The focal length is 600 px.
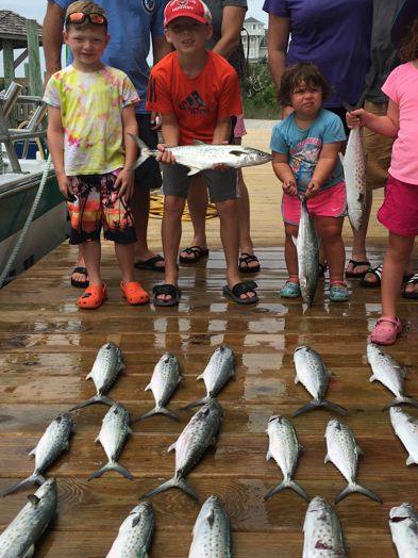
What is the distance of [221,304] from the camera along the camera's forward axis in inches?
152

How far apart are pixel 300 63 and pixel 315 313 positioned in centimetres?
151

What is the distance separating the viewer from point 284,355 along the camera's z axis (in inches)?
122

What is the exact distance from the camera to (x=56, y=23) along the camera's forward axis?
3777 mm

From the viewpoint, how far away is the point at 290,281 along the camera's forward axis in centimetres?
396

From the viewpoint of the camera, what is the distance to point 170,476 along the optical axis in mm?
2170

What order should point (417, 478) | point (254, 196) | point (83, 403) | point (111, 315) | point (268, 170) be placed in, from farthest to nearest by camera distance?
point (268, 170) → point (254, 196) → point (111, 315) → point (83, 403) → point (417, 478)

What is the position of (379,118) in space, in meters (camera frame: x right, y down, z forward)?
(0.91, -0.85, 3.10)

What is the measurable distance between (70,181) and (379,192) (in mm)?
5383

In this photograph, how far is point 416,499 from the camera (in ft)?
6.47

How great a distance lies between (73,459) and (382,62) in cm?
283

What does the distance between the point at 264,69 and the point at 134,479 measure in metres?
39.8

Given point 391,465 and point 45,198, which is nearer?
point 391,465

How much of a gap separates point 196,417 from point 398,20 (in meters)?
2.28

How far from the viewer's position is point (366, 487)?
2.05 m

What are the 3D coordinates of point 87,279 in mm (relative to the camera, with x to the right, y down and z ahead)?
(-839, 0, 4213)

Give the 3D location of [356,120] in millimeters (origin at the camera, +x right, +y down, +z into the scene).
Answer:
(779, -832, 3068)

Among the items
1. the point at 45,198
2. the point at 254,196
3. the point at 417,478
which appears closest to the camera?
the point at 417,478

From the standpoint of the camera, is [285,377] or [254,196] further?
[254,196]

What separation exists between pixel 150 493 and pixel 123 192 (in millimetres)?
2105

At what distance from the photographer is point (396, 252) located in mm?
3173

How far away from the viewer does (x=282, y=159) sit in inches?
143

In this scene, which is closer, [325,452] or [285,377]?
[325,452]
